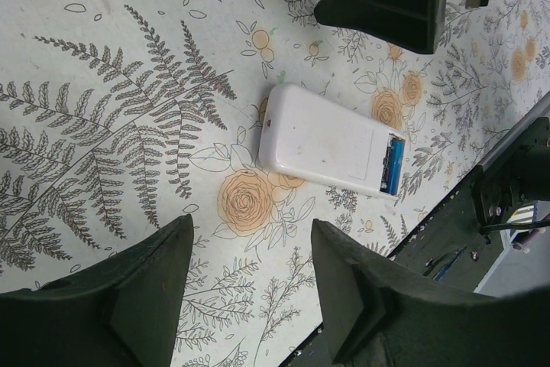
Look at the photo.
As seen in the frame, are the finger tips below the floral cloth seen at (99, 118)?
Yes.
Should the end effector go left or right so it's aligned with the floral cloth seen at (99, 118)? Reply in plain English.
Left, as far as I can tell.
